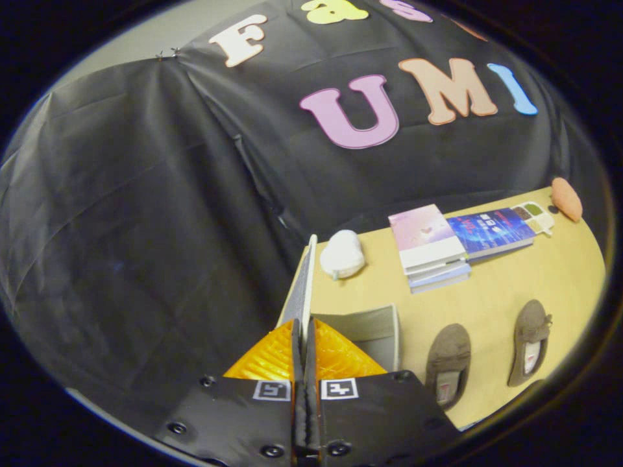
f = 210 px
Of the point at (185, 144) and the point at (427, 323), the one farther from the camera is the point at (185, 144).
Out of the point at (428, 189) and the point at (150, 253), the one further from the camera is the point at (428, 189).
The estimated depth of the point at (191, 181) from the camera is 0.58 m.
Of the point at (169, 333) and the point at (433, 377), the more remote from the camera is the point at (169, 333).
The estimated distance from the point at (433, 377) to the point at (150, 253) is 0.74 m.
